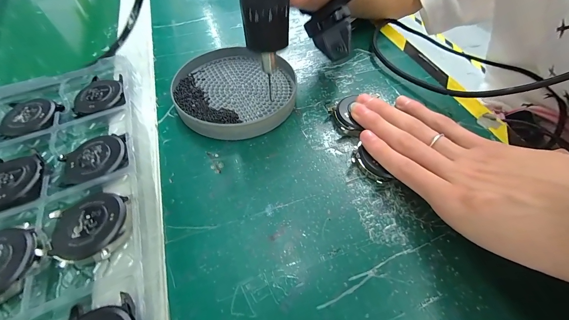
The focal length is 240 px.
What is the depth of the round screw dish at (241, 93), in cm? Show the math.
Endpoints: (171, 93), (296, 93)
Actual span ≈ 12.0 cm
Span in the image = 296 - 171 = 125 px
Distance from the camera = focal length · actual span / span in the image = 240 · 12.0 / 125 = 23.0 cm
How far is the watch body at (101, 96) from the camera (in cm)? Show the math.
Endpoints: (73, 101), (123, 86)
Actual span ≈ 4.8 cm
Span in the image = √((123 - 73)² + (101 - 86)²) = 52 px
Distance from the camera = focal length · actual span / span in the image = 240 · 4.8 / 52 = 22.2 cm
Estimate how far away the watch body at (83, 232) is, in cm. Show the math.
Endpoints: (53, 229), (126, 229)
Actual span ≈ 4.6 cm
Span in the image = 126 - 53 = 73 px
Distance from the camera = focal length · actual span / span in the image = 240 · 4.6 / 73 = 15.1 cm
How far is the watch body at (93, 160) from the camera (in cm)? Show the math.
Endpoints: (61, 175), (126, 152)
Actual span ≈ 5.3 cm
Span in the image = √((126 - 61)² + (175 - 152)²) = 69 px
Distance from the camera = focal length · actual span / span in the image = 240 · 5.3 / 69 = 18.4 cm
